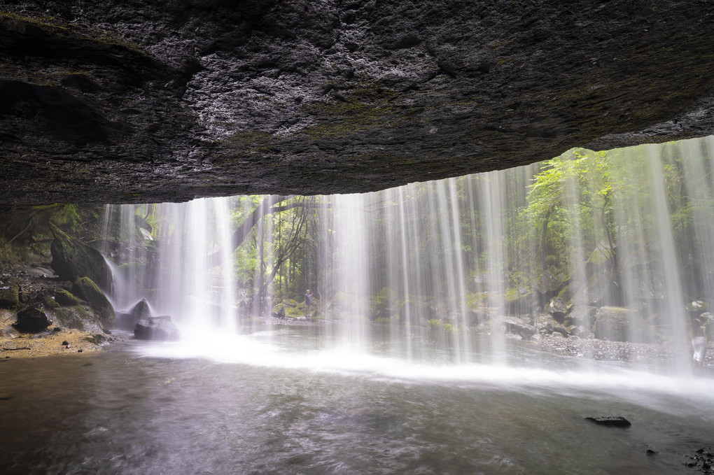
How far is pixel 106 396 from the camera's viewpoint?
218 inches

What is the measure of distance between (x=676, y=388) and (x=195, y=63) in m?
12.0

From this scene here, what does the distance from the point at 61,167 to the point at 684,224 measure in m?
21.5

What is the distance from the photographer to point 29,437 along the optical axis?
12.9 feet

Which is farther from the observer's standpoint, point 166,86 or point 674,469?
point 674,469

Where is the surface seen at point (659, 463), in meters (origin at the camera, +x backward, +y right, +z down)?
(-4.24, 3.52, 2.63)

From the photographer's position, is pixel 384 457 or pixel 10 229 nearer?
pixel 384 457

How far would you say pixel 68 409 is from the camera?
4.84 meters

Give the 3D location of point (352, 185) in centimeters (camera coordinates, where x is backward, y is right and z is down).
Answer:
(-539, -7, -78)

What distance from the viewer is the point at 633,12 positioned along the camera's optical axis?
2.09m

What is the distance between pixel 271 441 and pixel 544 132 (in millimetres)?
4594

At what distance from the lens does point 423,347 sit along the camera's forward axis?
46.2 ft

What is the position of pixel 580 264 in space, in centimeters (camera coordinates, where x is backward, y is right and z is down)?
(-1856, 1138, 139)

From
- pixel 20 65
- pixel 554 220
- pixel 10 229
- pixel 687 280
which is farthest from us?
pixel 554 220

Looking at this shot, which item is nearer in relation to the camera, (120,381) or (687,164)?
(120,381)

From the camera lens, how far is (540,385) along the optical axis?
827 centimetres

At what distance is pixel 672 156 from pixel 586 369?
12639 millimetres

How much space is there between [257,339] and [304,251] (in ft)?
45.6

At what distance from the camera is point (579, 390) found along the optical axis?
798 cm

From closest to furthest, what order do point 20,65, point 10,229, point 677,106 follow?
point 20,65 → point 677,106 → point 10,229

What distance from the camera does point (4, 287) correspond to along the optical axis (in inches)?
387

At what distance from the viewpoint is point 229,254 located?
19.0 metres

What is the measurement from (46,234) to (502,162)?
1409cm
